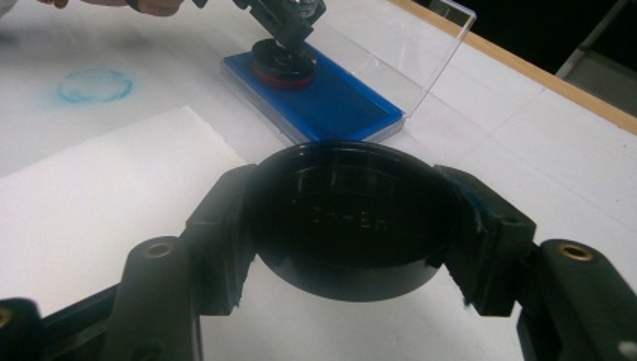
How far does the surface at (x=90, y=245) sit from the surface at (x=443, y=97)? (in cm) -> About 30.4 centimetres.
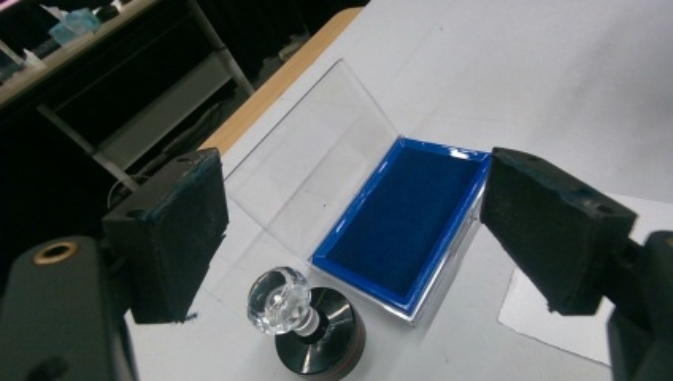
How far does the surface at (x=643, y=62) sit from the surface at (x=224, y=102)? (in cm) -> About 199.1 centimetres.
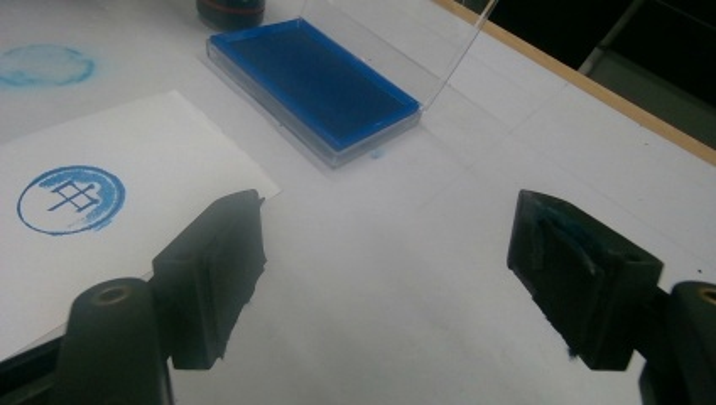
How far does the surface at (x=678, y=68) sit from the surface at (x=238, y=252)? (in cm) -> About 175.7 centimetres.
